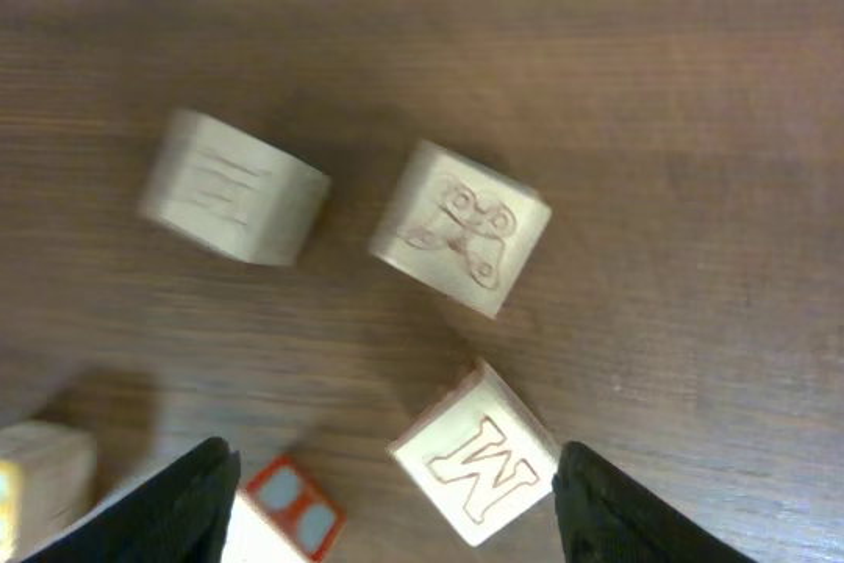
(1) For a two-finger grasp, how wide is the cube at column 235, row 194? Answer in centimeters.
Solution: 2.9 centimetres
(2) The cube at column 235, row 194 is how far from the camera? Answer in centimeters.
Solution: 12.5 centimetres
